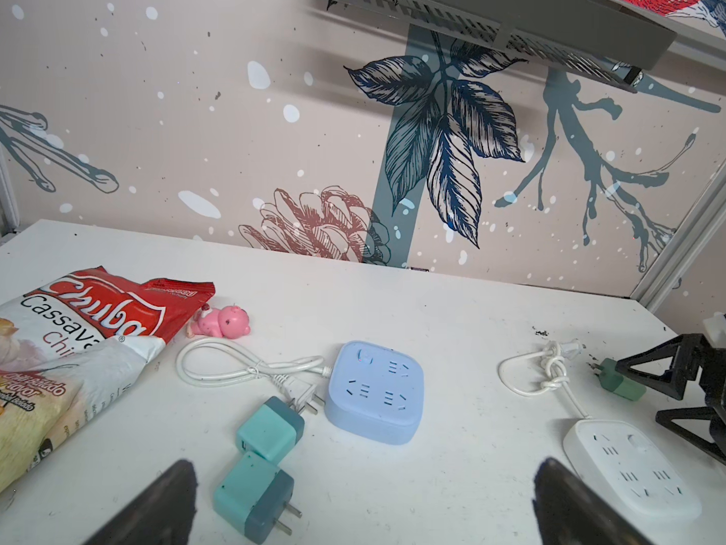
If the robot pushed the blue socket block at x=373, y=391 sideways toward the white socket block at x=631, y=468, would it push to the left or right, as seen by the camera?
Right.
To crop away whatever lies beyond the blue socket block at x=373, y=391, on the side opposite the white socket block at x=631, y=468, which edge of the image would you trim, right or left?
Left.
